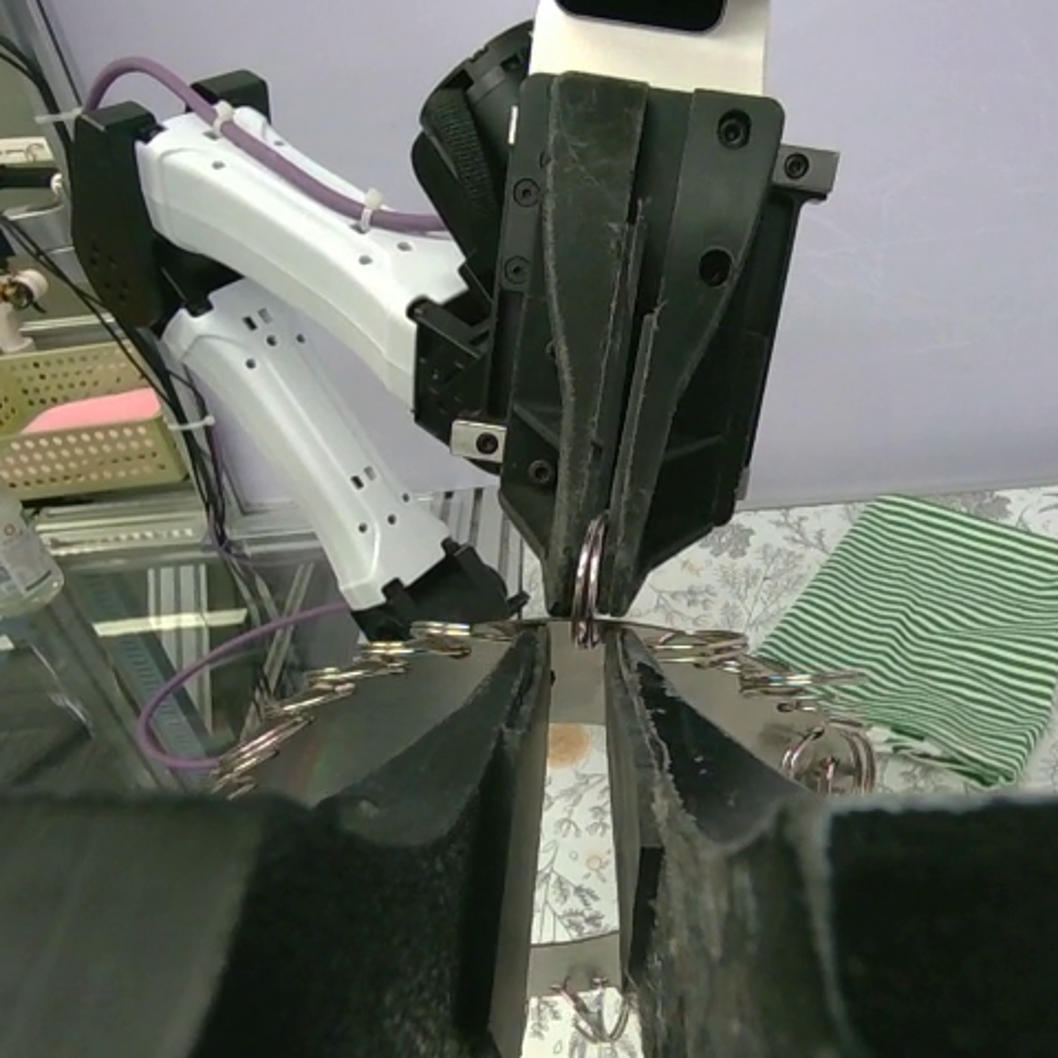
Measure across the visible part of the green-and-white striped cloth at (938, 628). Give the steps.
Real size ~ 18.6 cm
Edges: (815, 577), (1057, 678)
Size in pixels = sqrt((1057 - 815)**2 + (678 - 577)**2) = 262 px
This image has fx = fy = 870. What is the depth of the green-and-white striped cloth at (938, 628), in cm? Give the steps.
Distance = focal length * real size / size in pixels = 870 * 18.6 / 262 = 61.8 cm
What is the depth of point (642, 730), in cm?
9.8
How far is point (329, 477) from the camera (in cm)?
49.3
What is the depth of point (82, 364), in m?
1.07
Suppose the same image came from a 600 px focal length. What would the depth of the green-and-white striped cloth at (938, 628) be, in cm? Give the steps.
Distance = focal length * real size / size in pixels = 600 * 18.6 / 262 = 42.6 cm
